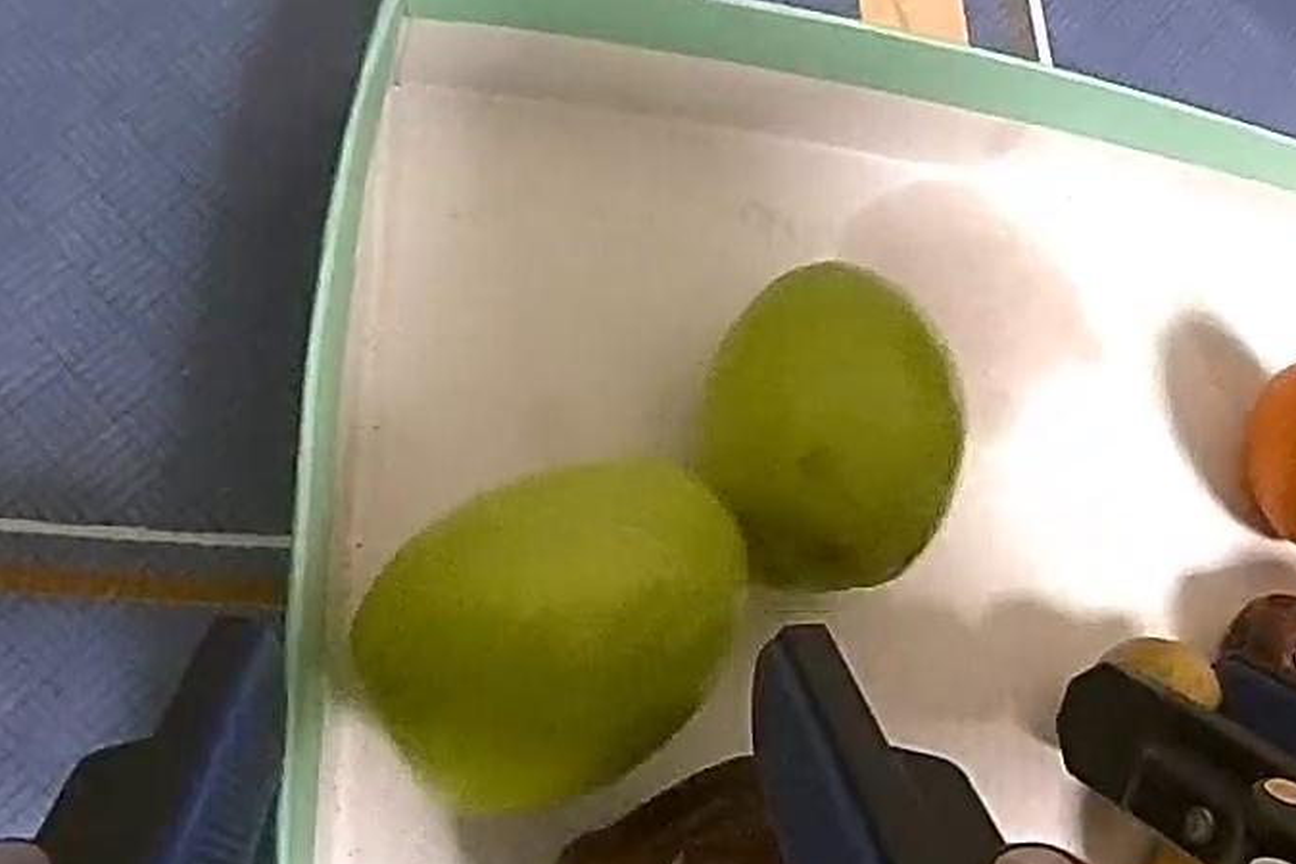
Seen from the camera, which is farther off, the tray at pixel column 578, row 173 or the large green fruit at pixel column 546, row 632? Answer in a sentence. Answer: Between the tray at pixel column 578, row 173 and the large green fruit at pixel column 546, row 632, the greater distance from the camera belongs to the tray.
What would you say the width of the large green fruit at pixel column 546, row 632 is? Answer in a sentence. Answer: Measured across, the large green fruit at pixel column 546, row 632 comes to 4.8 centimetres.
